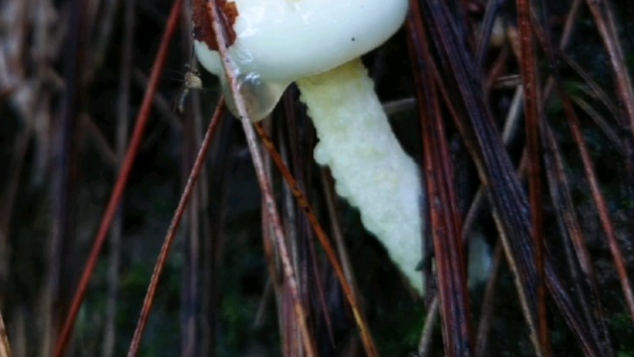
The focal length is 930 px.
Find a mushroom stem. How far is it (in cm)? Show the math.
Position in the image: (367, 162)
Edge pixels: (326, 72), (423, 291)
Size in the image = √((423 - 326)² + (291 - 72)²) = 240 px
True size ≈ 3.2 cm
Depth = focal length · true size / size in the image = 930 · 3.2 / 240 = 12.4 cm
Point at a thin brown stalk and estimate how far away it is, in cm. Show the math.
Position in the image: (322, 243)
Edge pixels: (259, 123), (379, 355)
Size in the image = √((379 - 259)² + (355 - 123)²) = 261 px
True size ≈ 3.3 cm
Depth = focal length · true size / size in the image = 930 · 3.3 / 261 = 11.8 cm
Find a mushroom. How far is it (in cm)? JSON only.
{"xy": [321, 46], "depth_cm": 10.8}
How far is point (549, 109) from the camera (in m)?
0.13
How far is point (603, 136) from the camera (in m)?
0.12
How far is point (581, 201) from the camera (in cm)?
12.2
